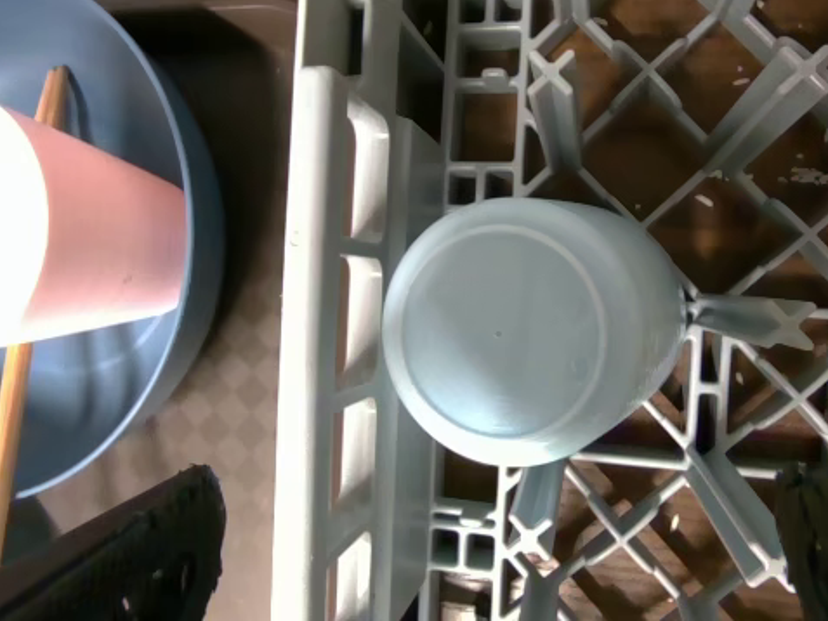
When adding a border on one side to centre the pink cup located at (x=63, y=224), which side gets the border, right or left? left
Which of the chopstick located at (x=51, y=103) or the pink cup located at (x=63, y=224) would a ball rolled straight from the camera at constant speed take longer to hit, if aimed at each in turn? the chopstick
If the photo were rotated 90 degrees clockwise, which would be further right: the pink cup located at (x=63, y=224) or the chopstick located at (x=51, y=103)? the chopstick
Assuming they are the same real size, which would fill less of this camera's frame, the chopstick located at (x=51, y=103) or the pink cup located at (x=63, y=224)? the chopstick
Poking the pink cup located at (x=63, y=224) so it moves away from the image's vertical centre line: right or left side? right
